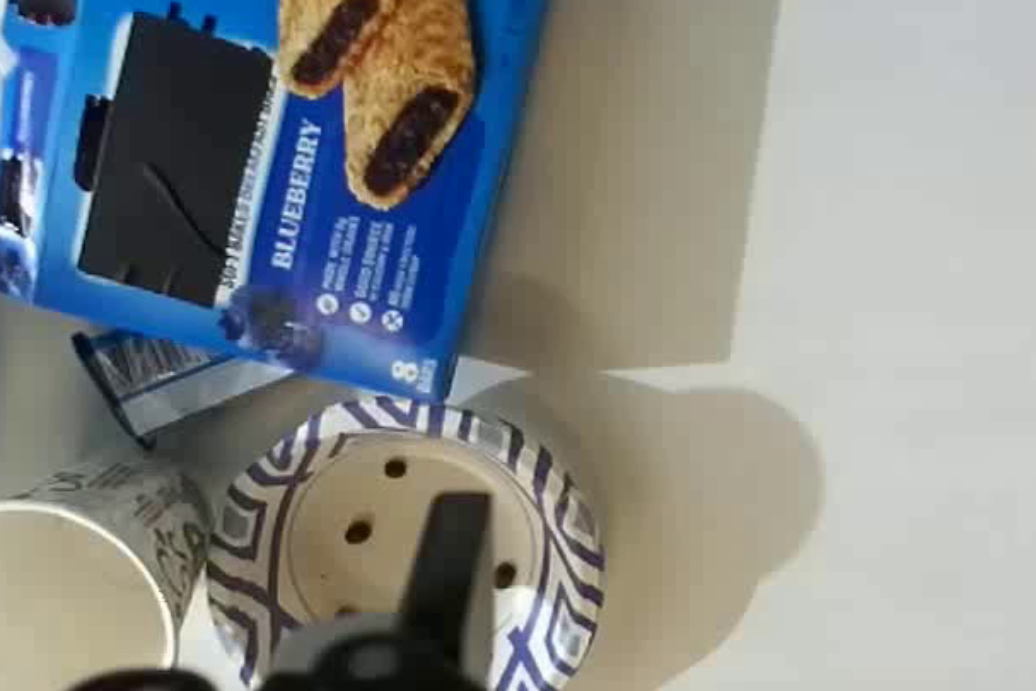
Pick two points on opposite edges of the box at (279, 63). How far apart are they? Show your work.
Physical size ≈ 16.9 cm
Opposite edges: (9, 5), (520, 115)
Apparent size = √((520 - 9)² + (115 - 5)²) = 523 px
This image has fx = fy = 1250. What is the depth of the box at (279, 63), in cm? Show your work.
Depth = focal length × physical size / apparent size = 1250 × 16.9 / 523 = 40.4 cm
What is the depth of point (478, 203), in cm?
42.5
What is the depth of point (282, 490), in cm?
47.6
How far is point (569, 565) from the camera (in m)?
0.485
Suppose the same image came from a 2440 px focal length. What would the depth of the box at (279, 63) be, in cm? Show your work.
Depth = focal length × physical size / apparent size = 2440 × 16.9 / 523 = 78.8 cm
